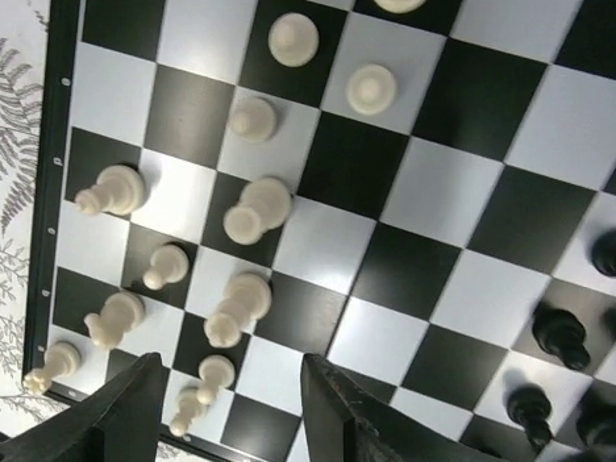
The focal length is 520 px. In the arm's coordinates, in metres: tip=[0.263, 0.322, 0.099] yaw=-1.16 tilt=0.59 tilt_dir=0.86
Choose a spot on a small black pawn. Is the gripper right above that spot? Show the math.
Small black pawn: pixel (528, 407)
Going straight down, the gripper lands at: (276, 296)
Gap right in the picture ≈ 0.099 m
Gap up in the picture ≈ -0.036 m
Picture right, in the arm's axes = (cos(yaw), sin(yaw)) = (cos(-1.16), sin(-1.16)) = (0.399, -0.917)
Picture up, in the arm's axes = (-sin(yaw), cos(yaw)) = (0.917, 0.399)
Move = gap right × picture right + gap up × picture up = 0.099 × (0.399, -0.917) + (-0.036) × (0.917, 0.399) = (0.006, -0.105) m
New position = tip + move = (0.263, 0.322) + (0.006, -0.105) = (0.269, 0.217) m
Distance to move = √(0.006² + (-0.105)²) = 0.105 m
Lined up (within 0.02 m)? 0.105 ≥ 0.02, so no
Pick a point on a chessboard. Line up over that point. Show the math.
Chessboard: pixel (449, 211)
Going straight down, the gripper lands at: (276, 296)
Gap right in the picture ≈ 0.062 m
Gap up in the picture ≈ 0.036 m
Picture right, in the arm's axes = (cos(yaw), sin(yaw)) = (cos(-1.16), sin(-1.16)) = (0.399, -0.917)
Picture up, in the arm's axes = (-sin(yaw), cos(yaw)) = (0.917, 0.399)
Move = gap right × picture right + gap up × picture up = 0.062 × (0.399, -0.917) + 0.036 × (0.917, 0.399) = (0.058, -0.042) m
New position = tip + move = (0.263, 0.322) + (0.058, -0.042) = (0.321, 0.280) m
Distance to move = √(0.058² + (-0.042)²) = 0.072 m
Already lined up (within 0.02 m)? 0.072 ≥ 0.02, so no
